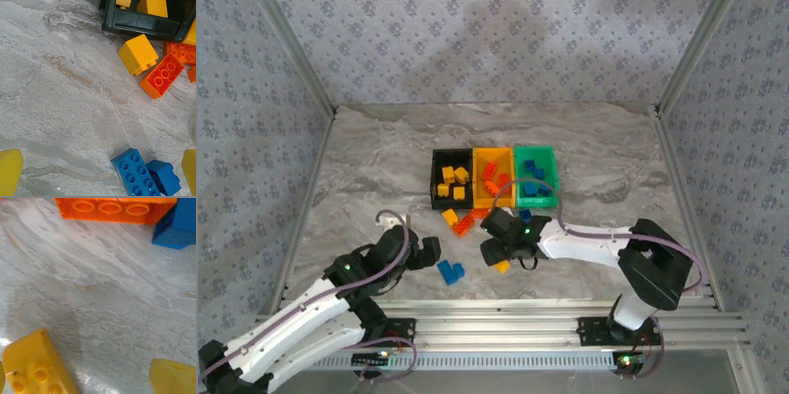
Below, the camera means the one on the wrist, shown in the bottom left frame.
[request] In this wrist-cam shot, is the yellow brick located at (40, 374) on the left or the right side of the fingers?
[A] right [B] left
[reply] B
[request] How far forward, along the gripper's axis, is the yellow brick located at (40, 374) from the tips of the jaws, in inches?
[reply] 0.5 in
